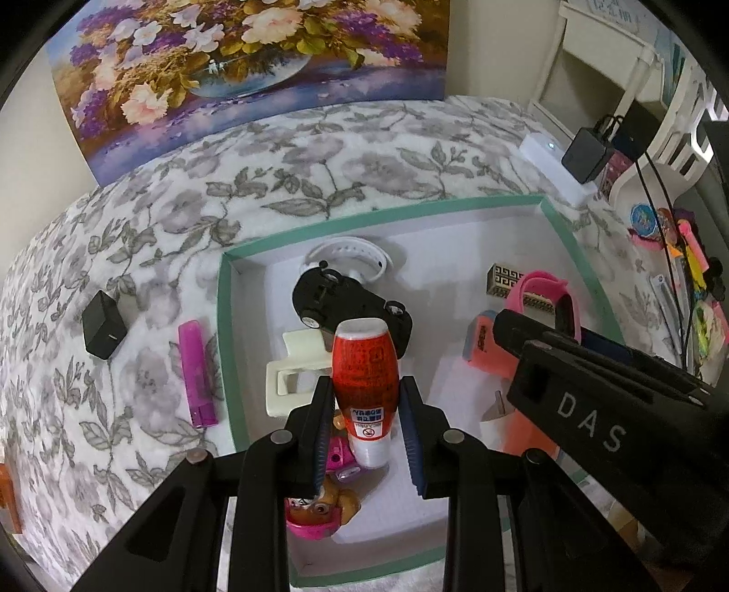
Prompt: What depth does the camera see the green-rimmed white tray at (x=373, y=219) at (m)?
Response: Around 0.202 m.

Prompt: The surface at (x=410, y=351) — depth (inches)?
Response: It's about 7.3 in away.

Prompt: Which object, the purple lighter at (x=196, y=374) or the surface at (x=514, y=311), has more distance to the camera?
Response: The purple lighter at (x=196, y=374), by depth.

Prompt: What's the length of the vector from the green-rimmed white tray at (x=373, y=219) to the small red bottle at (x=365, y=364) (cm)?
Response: Somewhere around 13.2 cm.

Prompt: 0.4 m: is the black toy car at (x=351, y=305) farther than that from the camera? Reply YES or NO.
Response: NO

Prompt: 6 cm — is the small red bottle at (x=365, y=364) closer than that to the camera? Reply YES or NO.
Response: NO

